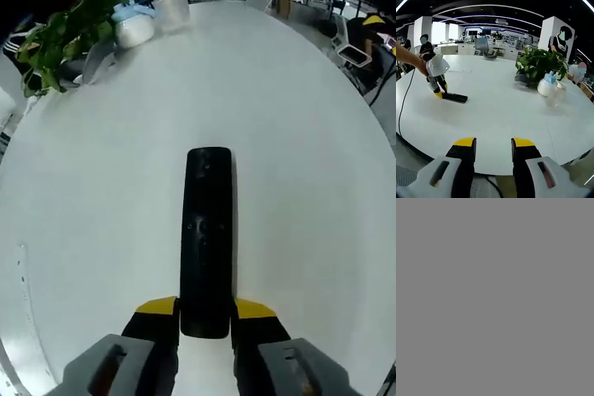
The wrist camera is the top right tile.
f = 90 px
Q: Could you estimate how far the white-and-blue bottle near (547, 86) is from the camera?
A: Looks like 17.4 inches.
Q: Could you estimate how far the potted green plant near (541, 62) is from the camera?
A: Looks like 17.3 inches.
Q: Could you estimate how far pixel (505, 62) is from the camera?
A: Looks like 37.1 inches.
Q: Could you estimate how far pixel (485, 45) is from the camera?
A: Looks like 85.4 inches.
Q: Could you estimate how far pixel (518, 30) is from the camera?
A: Looks like 157.9 inches.
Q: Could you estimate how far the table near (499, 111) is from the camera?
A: Looks like 14.0 inches.
